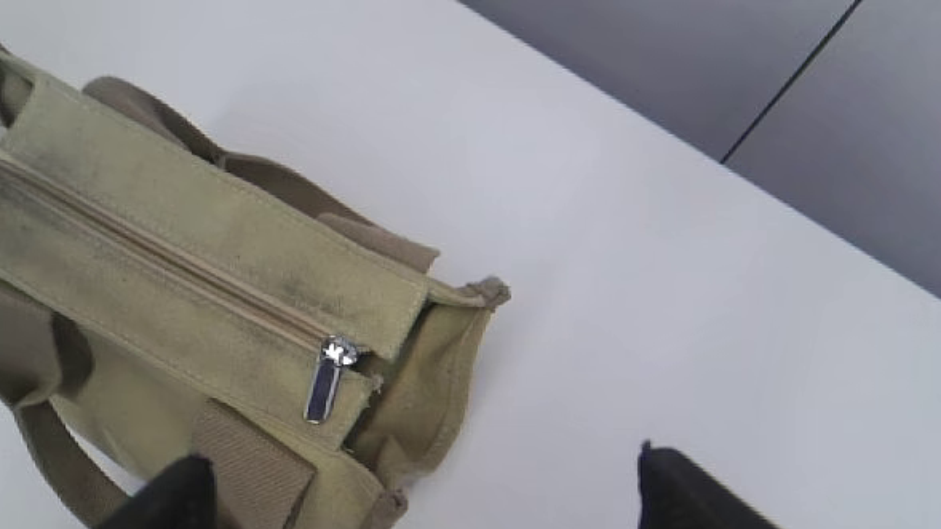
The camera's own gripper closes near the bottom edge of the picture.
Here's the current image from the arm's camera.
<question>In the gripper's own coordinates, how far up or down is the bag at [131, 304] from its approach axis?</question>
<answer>1.5 inches down</answer>
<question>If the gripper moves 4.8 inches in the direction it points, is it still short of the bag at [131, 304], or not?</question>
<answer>Yep</answer>
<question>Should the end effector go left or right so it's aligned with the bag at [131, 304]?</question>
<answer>Left</answer>
